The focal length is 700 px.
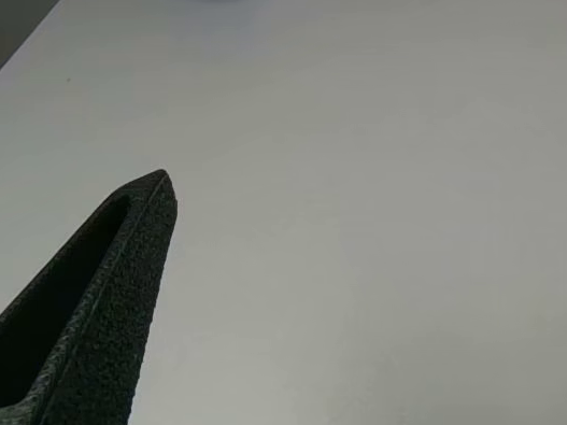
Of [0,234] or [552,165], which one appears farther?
[0,234]

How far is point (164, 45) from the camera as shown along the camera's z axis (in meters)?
0.480

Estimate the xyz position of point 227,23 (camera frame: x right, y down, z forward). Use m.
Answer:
(-0.036, -0.130, 0.489)

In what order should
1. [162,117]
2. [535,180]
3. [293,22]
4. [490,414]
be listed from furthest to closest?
[293,22]
[162,117]
[535,180]
[490,414]

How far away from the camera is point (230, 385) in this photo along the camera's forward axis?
264mm

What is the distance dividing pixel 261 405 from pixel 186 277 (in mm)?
78

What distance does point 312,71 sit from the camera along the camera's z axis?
1.380ft

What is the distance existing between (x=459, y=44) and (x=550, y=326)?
219mm

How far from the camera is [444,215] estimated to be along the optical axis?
1.000 ft

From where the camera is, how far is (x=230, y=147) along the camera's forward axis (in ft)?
1.235

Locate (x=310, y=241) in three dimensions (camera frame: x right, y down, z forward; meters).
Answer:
(0.013, 0.013, 0.311)

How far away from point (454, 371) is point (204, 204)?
154mm

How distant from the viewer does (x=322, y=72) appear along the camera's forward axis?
416mm

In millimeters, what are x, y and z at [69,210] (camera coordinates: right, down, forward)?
(-103, -1, 364)

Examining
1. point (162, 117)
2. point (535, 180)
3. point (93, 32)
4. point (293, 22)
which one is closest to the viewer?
point (535, 180)

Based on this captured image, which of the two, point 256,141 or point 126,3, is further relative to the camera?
point 126,3

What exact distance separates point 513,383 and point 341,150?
6.29 inches

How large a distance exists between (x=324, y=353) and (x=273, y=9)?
0.304 meters

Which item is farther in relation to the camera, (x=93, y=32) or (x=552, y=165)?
(x=93, y=32)

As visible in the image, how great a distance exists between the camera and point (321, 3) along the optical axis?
1.603 feet

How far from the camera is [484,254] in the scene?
283mm

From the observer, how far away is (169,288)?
1.012ft

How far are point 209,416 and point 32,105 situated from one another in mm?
267
